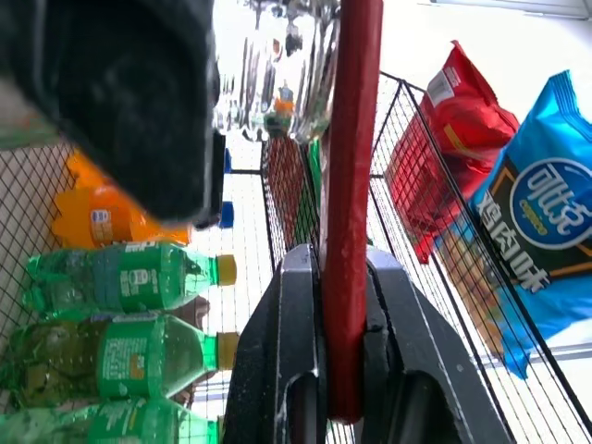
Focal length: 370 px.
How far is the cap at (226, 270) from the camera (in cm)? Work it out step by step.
True size ~ 2.8 cm
Opposite edges: (225, 254), (228, 285)
Size in the image = sqrt((228 - 225)**2 + (285 - 254)**2) = 31 px
Depth = focal length * true size / size in the image = 370 * 2.8 / 31 = 33.4 cm
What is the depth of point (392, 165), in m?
0.497
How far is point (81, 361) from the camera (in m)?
0.263
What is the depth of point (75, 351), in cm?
26.6
